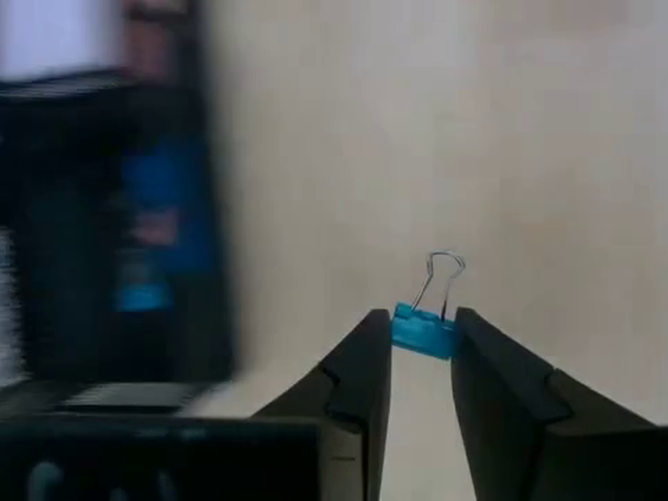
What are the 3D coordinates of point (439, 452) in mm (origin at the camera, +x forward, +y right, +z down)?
(162, 39, 74)

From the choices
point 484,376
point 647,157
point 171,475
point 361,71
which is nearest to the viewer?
point 171,475

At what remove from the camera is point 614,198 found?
0.460 feet

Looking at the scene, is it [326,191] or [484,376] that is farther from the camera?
[326,191]

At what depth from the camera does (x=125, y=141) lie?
0.17 meters

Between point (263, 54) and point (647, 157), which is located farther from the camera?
point (263, 54)

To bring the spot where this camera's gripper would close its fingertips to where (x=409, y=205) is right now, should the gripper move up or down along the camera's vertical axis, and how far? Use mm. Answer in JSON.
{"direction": "up", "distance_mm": 36}

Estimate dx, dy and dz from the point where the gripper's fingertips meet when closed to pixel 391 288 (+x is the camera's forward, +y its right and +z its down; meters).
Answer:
(0.055, 0.002, -0.006)

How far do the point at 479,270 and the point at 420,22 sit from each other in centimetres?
8.8

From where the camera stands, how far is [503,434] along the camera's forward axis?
63 mm

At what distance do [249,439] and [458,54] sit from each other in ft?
0.49

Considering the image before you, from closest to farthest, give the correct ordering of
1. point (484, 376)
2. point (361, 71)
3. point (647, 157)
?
1. point (484, 376)
2. point (647, 157)
3. point (361, 71)

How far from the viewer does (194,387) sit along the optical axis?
0.18 m

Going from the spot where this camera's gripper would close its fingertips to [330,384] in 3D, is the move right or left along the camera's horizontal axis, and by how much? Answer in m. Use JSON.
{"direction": "left", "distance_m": 0.019}

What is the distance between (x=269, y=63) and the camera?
170 mm

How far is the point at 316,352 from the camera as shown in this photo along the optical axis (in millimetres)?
172

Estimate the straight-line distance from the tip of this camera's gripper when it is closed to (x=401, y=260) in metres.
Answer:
0.06

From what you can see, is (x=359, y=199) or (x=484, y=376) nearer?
(x=484, y=376)

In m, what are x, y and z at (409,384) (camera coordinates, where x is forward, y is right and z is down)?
(0.163, 0.028, 0.049)

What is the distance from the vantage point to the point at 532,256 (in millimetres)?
149

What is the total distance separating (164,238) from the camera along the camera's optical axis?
172 millimetres

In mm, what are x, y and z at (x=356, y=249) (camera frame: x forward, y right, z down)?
(166, 9, 0)

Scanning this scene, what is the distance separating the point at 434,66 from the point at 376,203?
0.169 feet

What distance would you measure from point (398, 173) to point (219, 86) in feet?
0.25

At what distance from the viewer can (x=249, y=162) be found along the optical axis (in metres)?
0.17

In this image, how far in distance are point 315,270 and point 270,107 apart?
0.207ft

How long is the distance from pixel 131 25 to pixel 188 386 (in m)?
0.13
